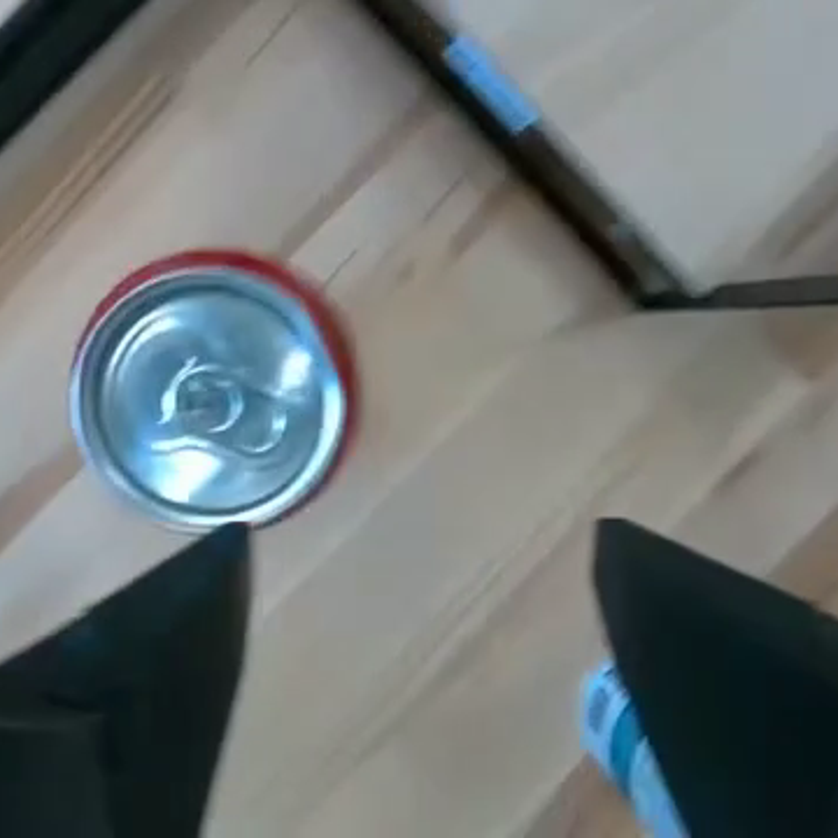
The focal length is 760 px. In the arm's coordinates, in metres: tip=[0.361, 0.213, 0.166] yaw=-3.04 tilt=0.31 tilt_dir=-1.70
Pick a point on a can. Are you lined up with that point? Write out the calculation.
Can: at (212, 394)
Where the gripper would land: (356, 453)
Offset right in the image ~ -0.037 m
Offset up in the image ~ 0.024 m
Image right, in the arm's axes = (cos(yaw), sin(yaw)) = (cos(-3.04), sin(-3.04)) = (-0.995, -0.101)
Image up, in the arm's axes = (-sin(yaw), cos(yaw)) = (0.101, -0.995)
Move = offset right * image right + offset up * image up = -0.037 * (-0.995, -0.101) + 0.024 * (0.101, -0.995) = (0.039, -0.020) m
New position = tip + move = (0.361, 0.213) + (0.039, -0.020) = (0.400, 0.193) m
Length of the move = sqrt(0.039**2 + (-0.020)**2) = 0.044 m
Lined up (within 0.02 m)? 0.044 >= 0.02, so no
